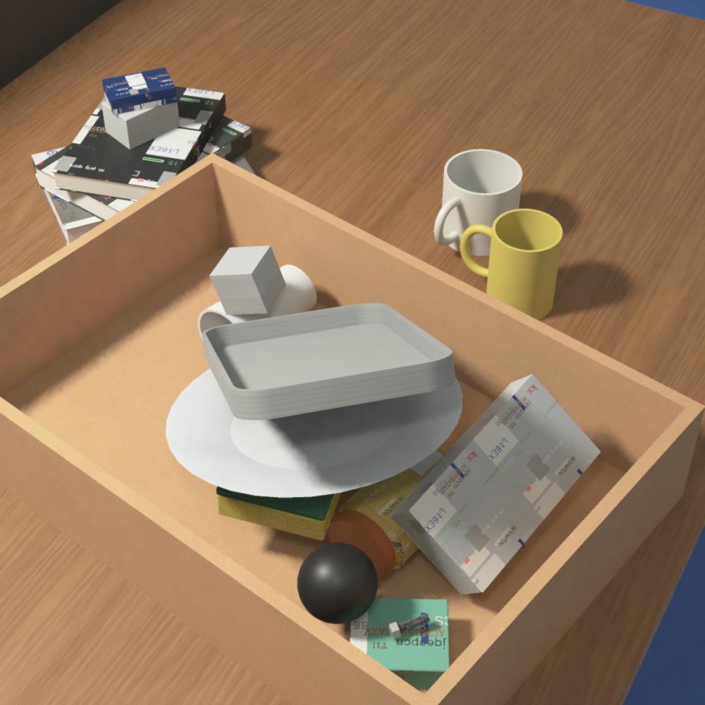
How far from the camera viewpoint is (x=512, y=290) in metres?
1.408

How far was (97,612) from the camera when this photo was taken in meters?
1.163

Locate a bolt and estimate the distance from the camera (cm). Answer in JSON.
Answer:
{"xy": [407, 625], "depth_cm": 110.3}

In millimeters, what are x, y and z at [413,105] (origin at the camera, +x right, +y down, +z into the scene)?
(79, -320, 1741)

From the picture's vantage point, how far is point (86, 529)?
1.186 m

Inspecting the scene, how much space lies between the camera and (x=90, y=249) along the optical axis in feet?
4.434

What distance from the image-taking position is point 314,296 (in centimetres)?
139.8

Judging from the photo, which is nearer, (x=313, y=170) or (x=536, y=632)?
(x=536, y=632)

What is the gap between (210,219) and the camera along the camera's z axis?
148.6 cm

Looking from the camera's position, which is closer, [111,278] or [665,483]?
[665,483]

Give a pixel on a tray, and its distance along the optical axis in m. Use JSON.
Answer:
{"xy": [323, 357], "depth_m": 1.188}

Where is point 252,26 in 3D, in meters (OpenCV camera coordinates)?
(-0.141, -0.458, 1.888)

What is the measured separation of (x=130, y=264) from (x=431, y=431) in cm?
43.5

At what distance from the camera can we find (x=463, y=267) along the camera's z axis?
4.929 feet

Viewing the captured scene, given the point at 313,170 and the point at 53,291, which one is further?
the point at 313,170

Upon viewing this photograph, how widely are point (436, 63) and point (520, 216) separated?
46.8 cm

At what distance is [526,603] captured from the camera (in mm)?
1023

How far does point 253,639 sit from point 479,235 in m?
0.595

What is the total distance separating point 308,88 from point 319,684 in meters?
0.948
